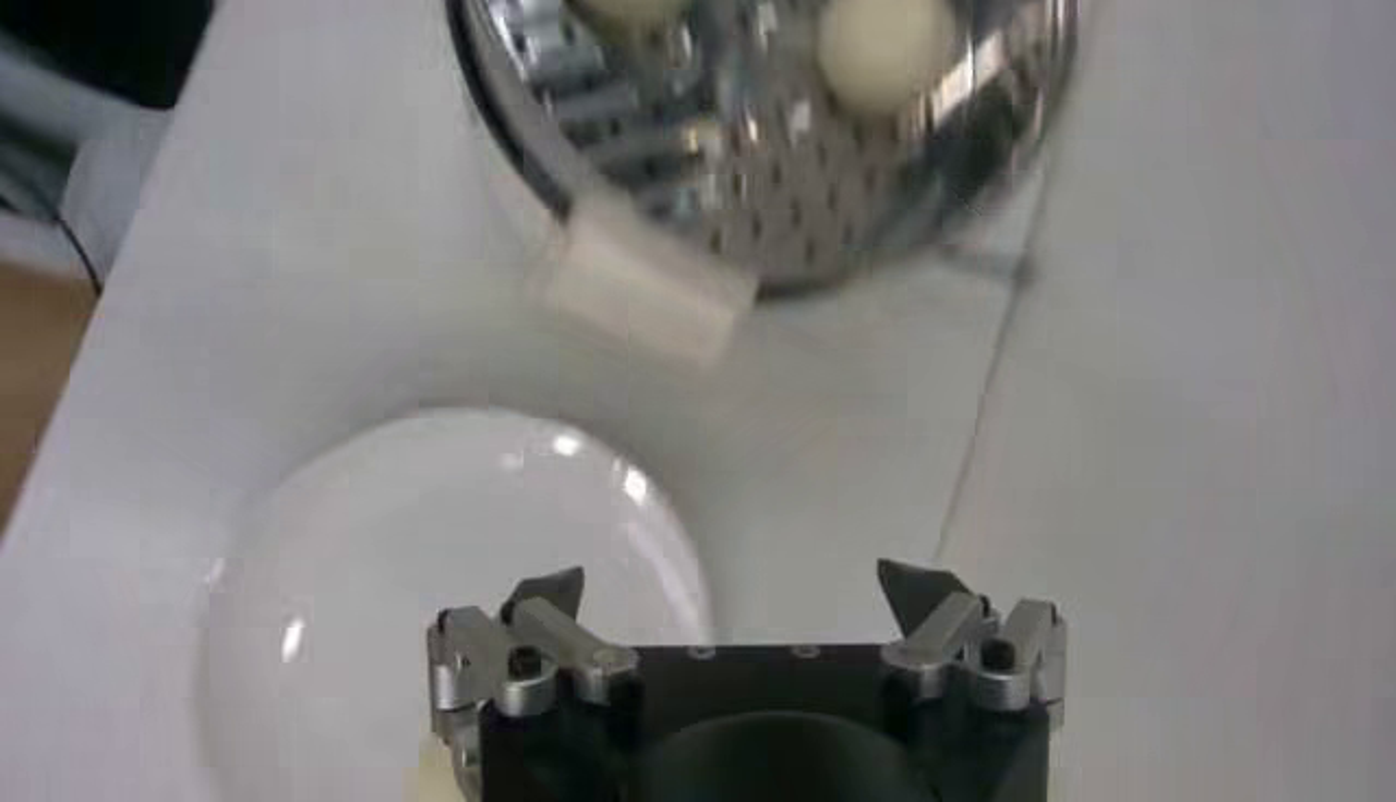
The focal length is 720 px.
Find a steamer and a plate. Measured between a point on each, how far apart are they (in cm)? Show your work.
Steamer: pixel (764, 134), depth ≈ 37.5 cm
Plate: pixel (395, 567), depth ≈ 45.2 cm
Gap across the image ≈ 33.2 cm
Depth gap = 45.2 - 37.5 = 7.7 cm
Total distance = sqrt(gap across the image^2 + depth gap^2) = sqrt(33.2^2 + 7.7^2) = 34.1 cm
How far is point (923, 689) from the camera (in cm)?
15.1
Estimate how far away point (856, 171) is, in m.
0.391
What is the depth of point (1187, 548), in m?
0.637
